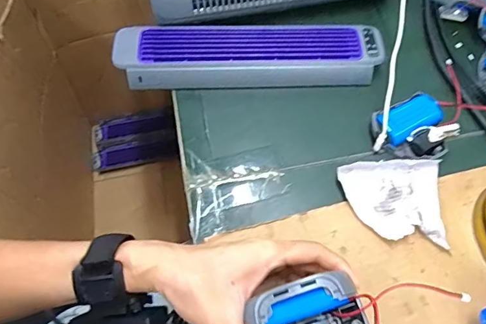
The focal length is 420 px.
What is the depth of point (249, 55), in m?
0.460
